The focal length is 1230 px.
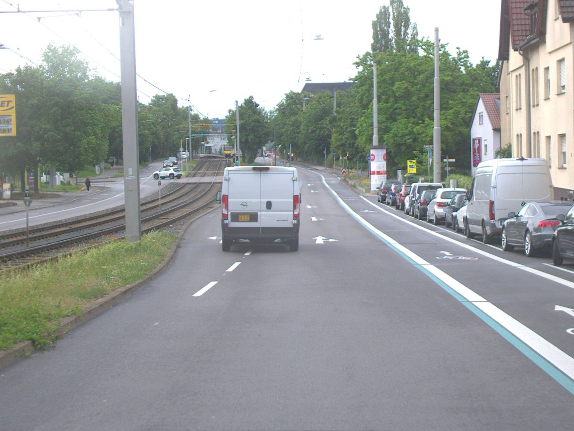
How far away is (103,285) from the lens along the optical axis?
57.5 feet

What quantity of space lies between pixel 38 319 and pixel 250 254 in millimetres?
17267

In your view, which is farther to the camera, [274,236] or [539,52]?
[539,52]

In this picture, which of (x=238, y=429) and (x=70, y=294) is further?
(x=70, y=294)

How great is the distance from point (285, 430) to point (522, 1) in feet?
191

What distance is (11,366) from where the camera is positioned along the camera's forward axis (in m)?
10.7

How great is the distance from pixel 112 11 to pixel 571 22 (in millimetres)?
28228

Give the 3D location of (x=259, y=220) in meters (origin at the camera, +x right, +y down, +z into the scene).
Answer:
(-0.69, 0.13, 30.88)

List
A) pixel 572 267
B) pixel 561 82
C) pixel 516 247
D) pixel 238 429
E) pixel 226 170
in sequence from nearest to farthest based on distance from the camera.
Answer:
1. pixel 238 429
2. pixel 572 267
3. pixel 226 170
4. pixel 516 247
5. pixel 561 82

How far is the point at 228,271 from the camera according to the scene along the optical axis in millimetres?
24438

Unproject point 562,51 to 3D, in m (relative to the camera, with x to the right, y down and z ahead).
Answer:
(12.12, -7.18, 53.94)

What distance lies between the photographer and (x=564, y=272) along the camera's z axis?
24483mm

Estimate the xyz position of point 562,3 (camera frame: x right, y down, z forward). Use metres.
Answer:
(12.05, -9.21, 53.53)

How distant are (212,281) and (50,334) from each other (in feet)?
30.7

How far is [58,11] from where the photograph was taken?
1140 inches

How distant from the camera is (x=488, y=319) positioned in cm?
1505

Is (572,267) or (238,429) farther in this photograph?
(572,267)

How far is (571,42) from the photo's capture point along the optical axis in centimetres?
5196

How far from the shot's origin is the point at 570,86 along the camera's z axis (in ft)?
175

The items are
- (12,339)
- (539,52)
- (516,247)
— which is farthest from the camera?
(539,52)

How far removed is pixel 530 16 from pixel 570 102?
11.4 metres

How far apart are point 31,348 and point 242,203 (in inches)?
770

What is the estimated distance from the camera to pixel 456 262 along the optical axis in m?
27.8
